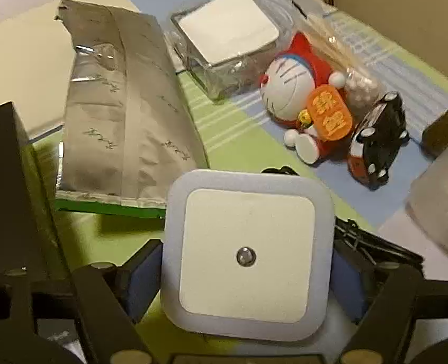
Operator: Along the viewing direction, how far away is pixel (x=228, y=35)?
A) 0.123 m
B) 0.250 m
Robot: B
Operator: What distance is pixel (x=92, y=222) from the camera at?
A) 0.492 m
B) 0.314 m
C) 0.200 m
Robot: C
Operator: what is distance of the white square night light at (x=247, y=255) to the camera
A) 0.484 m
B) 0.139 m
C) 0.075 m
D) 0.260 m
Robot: B
